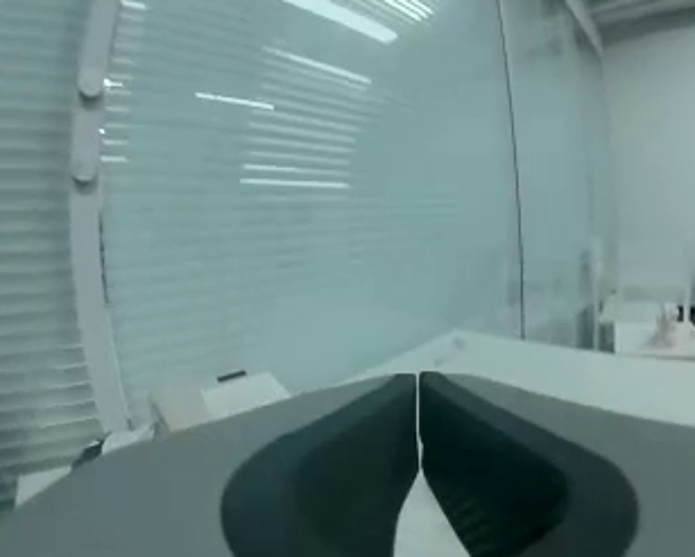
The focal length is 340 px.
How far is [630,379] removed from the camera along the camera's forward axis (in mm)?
403

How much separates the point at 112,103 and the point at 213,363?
36.0 cm

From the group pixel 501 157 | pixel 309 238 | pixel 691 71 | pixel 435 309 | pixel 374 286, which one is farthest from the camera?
pixel 691 71

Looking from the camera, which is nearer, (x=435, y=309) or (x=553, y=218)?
(x=435, y=309)

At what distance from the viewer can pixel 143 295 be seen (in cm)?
41.7

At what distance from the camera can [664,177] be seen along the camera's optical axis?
1910 mm

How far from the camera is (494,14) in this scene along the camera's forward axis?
85.4cm

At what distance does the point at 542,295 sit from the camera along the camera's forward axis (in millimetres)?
1150

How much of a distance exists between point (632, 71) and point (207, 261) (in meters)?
3.412

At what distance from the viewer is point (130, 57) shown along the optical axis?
354 millimetres

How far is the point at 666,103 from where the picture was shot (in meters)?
1.757

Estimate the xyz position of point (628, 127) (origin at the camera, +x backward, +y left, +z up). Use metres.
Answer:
(-2.049, -2.328, 1.203)

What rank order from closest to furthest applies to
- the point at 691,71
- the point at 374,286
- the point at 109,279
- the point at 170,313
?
the point at 109,279, the point at 170,313, the point at 374,286, the point at 691,71

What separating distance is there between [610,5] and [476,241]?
9.449 ft

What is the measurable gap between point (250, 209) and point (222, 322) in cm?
16.3

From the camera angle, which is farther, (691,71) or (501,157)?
(691,71)

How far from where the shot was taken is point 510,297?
999 mm

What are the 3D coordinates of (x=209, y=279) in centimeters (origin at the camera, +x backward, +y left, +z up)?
(-46.6, 18.7, -0.5)

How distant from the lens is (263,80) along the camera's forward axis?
1.535ft

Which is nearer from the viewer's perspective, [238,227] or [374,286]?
[238,227]

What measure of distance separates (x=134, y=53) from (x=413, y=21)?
1.962 ft

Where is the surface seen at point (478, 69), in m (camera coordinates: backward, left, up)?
(-0.808, -0.364, 0.601)

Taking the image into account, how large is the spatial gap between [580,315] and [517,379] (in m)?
1.375
